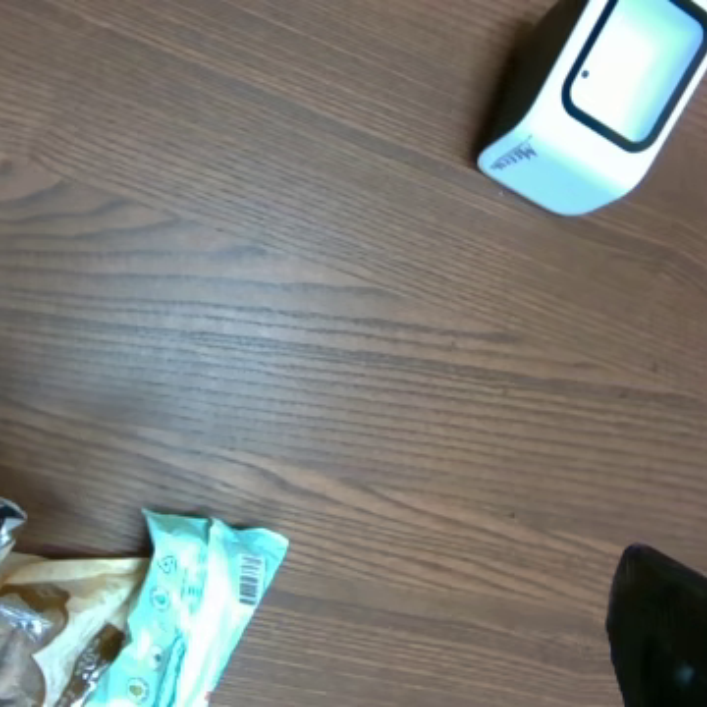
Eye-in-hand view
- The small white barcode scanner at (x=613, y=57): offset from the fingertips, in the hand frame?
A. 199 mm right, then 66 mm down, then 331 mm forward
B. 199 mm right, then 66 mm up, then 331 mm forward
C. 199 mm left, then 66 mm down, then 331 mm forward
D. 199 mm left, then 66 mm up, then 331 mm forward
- B
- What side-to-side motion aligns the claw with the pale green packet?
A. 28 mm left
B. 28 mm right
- A
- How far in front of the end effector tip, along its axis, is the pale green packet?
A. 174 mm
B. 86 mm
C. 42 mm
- A
